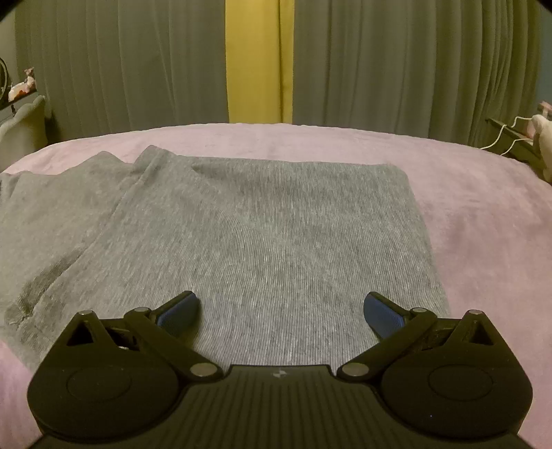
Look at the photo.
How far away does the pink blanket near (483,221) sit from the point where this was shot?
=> 24.8 cm
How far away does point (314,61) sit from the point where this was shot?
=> 89.5 cm
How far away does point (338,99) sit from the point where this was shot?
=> 100.2 cm
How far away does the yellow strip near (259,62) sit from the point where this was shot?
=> 87.9 cm
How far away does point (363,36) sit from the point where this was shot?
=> 79.2 cm
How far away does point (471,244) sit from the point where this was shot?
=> 21.8 cm
